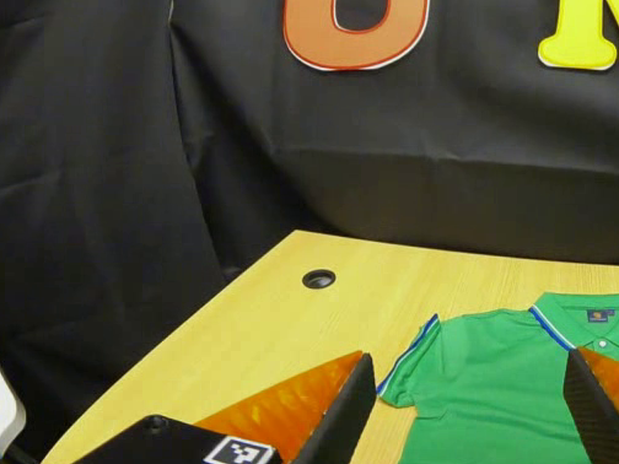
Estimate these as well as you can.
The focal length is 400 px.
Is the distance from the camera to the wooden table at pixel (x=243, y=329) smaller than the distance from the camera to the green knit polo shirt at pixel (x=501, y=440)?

no

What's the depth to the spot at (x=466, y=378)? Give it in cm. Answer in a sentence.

Along the camera's viewing axis, the spot at (x=466, y=378) is 35.9 centimeters out.

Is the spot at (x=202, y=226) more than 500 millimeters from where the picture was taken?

yes

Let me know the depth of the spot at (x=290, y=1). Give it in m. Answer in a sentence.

From where the picture was taken, the spot at (x=290, y=1) is about 0.576 meters away.

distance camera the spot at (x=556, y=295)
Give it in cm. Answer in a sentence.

The distance between the lens and the spot at (x=556, y=295) is 43.7 centimeters.

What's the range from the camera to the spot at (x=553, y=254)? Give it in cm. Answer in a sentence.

The estimated depth of the spot at (x=553, y=254) from the camera is 52.4 centimeters.

